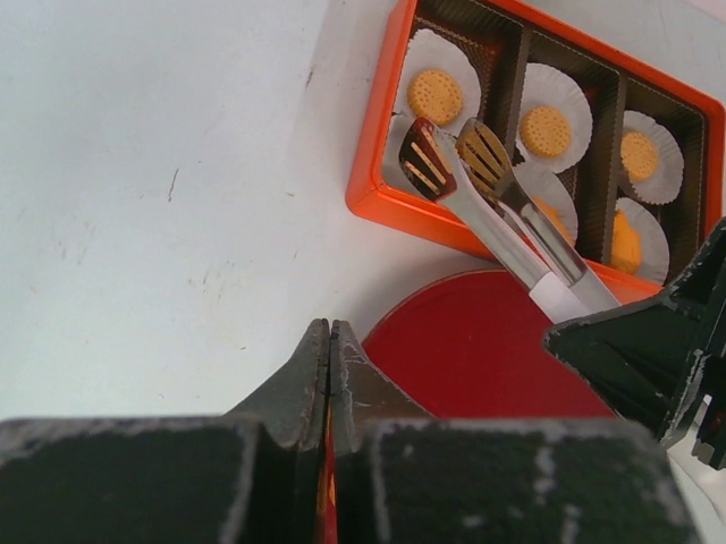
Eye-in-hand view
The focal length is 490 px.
Query: Compare the depth of the surface at (560, 393) and the surface at (669, 390). Which is farther?
Result: The surface at (560, 393) is the more distant one.
Query: the camera and the surface at (342, 56) more than 20 centimeters apart?
Result: yep
Query: In terms of distance to the camera, which is greater: the surface at (602, 338) or the surface at (318, 159)?
Result: the surface at (318, 159)
Query: How far off is the surface at (471, 309) from whoever took this picture?
Result: Its depth is about 39.7 centimeters.
Query: How far does the camera sit from the surface at (379, 163)?
Result: Looks like 33.1 centimeters.
